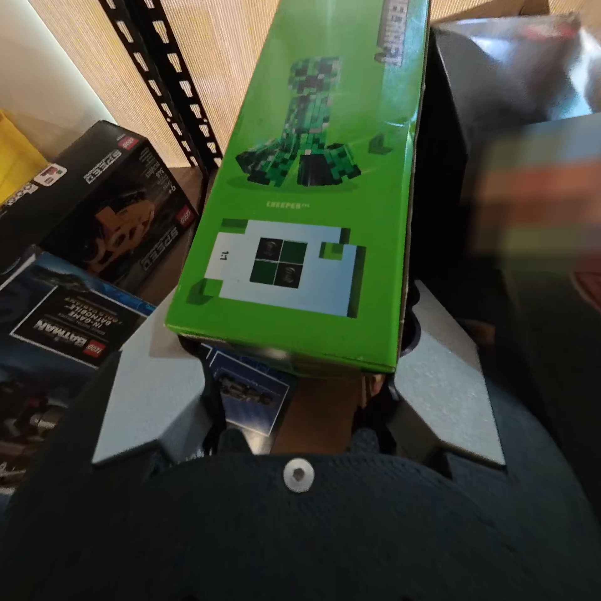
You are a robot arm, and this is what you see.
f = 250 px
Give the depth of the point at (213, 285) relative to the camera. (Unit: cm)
8.1 cm.
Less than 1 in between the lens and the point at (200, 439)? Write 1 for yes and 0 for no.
0
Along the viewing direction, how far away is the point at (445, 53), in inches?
4.9 in.
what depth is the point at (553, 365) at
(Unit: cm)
6.7 cm.
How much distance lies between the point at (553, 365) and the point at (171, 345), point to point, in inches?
4.4 in.
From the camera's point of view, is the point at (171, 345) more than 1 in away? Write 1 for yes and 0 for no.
1
